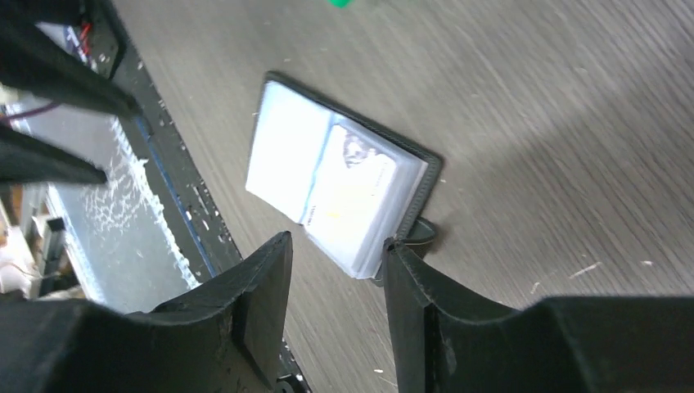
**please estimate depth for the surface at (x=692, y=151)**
Seen from the camera, the surface at (x=692, y=151) lies at a depth of 144mm.

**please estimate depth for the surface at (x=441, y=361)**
Seen from the camera, the surface at (x=441, y=361) lies at a depth of 61mm.

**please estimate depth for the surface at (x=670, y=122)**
Seen from the camera, the surface at (x=670, y=122) lies at a depth of 146mm.

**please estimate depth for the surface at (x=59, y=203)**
Seen from the camera, the surface at (x=59, y=203) lies at a depth of 704mm.

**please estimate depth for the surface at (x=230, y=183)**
Seen from the camera, the surface at (x=230, y=183) lies at a depth of 344mm.

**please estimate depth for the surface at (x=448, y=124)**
Seen from the camera, the surface at (x=448, y=124) lies at a depth of 203mm.

